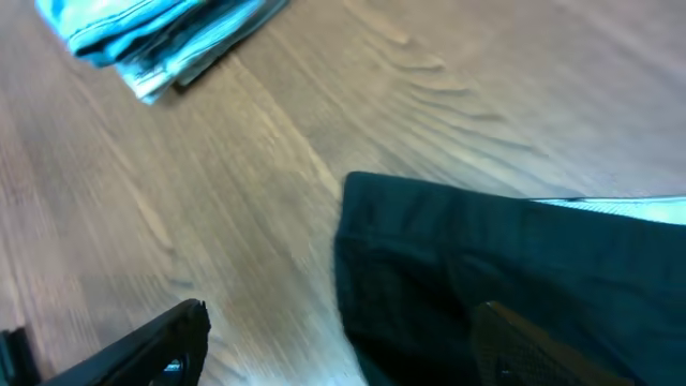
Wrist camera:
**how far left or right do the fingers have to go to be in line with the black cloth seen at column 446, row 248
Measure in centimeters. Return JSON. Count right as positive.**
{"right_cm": 7.2}

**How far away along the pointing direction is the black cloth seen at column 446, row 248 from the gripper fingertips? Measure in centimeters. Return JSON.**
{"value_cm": 13.0}

